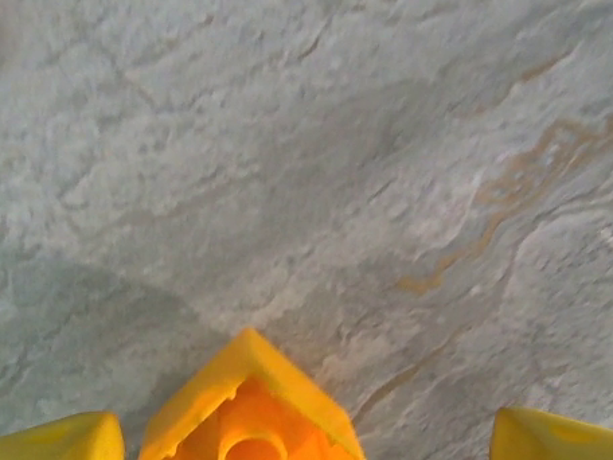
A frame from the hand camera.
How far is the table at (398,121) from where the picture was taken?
11.2cm

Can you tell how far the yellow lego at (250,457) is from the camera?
10.3cm

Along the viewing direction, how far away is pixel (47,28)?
9.8cm

